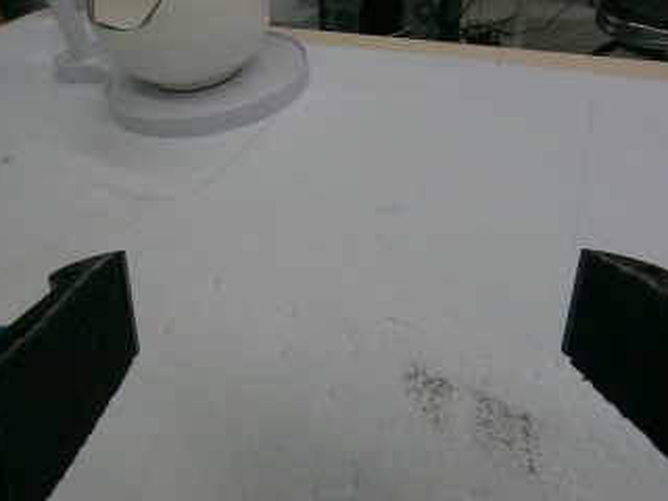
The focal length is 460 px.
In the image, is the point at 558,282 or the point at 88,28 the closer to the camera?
the point at 558,282

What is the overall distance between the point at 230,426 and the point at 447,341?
0.304 ft

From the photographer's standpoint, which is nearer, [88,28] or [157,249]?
[157,249]

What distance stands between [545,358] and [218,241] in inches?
6.37

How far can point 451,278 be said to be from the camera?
0.698ft

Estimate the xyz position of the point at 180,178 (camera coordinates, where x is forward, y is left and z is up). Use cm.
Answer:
(28.2, 9.8, 4.6)

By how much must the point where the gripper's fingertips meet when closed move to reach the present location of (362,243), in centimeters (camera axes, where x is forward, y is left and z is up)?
(12.0, -1.4, 1.0)

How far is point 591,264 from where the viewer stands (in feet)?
0.29

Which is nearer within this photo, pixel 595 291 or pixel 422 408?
pixel 595 291

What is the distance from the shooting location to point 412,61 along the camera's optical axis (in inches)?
14.88

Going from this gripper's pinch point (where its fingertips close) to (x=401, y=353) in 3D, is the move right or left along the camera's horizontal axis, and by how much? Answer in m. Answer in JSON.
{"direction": "right", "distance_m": 0.027}

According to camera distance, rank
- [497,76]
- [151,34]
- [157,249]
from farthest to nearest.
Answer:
[497,76], [151,34], [157,249]

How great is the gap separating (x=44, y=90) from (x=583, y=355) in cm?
46.6

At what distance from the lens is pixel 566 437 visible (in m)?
0.16

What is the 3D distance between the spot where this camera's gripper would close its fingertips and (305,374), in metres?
0.08

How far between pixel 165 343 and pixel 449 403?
0.12 m

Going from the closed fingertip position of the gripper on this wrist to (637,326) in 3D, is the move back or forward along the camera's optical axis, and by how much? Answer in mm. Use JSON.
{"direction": "back", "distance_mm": 33}

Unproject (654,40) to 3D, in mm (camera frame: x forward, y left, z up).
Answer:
(909, -609, 401)

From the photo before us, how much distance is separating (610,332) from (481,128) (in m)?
0.24

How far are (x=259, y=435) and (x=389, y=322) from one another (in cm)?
7.1

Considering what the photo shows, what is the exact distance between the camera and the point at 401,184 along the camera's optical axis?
26.4 cm

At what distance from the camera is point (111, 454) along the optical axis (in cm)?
16.1

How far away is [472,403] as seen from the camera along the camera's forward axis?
0.17 meters

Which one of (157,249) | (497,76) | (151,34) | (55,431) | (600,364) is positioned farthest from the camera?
(497,76)

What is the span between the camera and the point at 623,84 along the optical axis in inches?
12.89

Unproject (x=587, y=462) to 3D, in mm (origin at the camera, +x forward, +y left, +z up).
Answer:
(155, -83, -70)

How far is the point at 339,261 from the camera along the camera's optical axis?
224 mm
